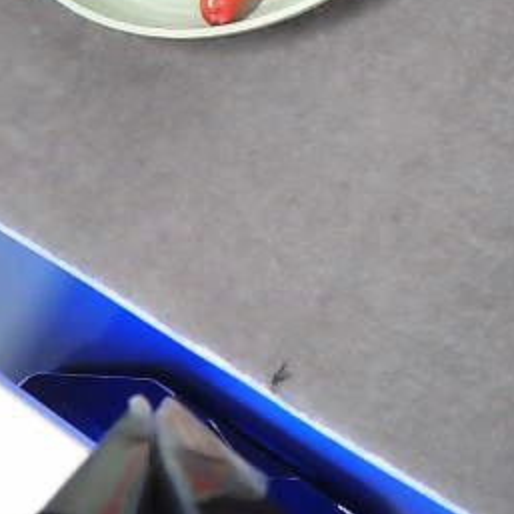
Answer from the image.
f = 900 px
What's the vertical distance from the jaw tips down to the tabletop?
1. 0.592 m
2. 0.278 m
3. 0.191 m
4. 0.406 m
3
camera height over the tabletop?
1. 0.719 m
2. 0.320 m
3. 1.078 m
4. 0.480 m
2
